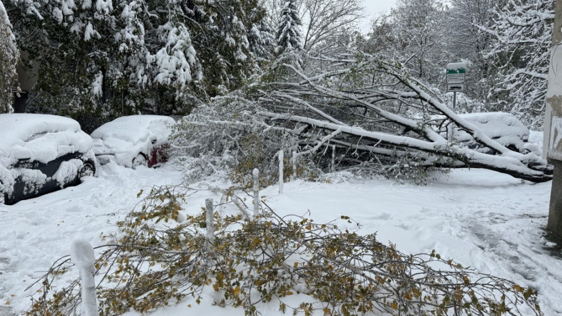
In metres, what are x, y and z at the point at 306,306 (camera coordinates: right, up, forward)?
(0.21, -1.24, 3.04)

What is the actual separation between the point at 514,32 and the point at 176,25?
39.3 feet

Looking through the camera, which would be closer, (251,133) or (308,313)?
(308,313)

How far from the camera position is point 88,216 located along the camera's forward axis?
6.21 m

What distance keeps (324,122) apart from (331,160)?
50.6 inches

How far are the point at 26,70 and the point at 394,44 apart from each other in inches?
944

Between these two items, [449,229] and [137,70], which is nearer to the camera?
[449,229]

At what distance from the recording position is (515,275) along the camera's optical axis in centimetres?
398

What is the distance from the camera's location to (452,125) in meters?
9.48

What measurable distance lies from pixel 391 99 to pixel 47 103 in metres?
12.0

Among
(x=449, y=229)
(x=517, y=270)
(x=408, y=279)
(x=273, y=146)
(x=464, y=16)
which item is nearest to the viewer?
(x=408, y=279)

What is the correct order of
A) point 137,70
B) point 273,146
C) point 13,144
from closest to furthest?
point 13,144 < point 273,146 < point 137,70

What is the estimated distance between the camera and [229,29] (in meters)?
16.6

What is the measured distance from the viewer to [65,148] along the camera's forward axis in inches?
307

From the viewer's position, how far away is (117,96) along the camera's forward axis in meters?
14.9

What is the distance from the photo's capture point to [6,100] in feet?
31.2

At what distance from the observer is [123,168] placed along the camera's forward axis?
31.4 ft

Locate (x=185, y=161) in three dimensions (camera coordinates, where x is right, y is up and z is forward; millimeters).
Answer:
(-2544, -101, 9672)

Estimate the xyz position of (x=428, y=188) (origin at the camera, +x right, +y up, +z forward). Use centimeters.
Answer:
(323, -67, 795)

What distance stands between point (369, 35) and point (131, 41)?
70.5ft

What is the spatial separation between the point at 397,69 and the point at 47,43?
40.4 ft

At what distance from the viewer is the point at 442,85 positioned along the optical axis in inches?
932

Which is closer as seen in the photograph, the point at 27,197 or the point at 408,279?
the point at 408,279
